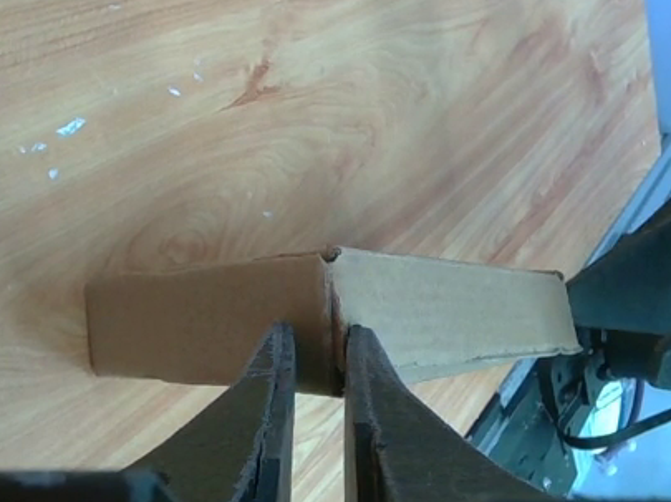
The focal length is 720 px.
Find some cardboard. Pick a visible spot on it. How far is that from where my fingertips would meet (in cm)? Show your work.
Where the fingertips would meet: pixel (319, 341), depth: about 14.9 cm
Cardboard: pixel (461, 317), depth: about 18.3 cm
Forward = object depth - fingertip depth = 18.3 - 14.9 = 3.4 cm
Right of the fingertips: about 3.6 cm
Down from the fingertips: about -0.2 cm
Distance = sqrt(forward^2 + right^2 + down^2) = sqrt(3.4^2 + 3.6^2 + (-0.2)^2) = 5.0 cm
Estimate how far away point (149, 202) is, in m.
0.209
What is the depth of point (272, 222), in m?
0.251
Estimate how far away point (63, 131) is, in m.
0.187
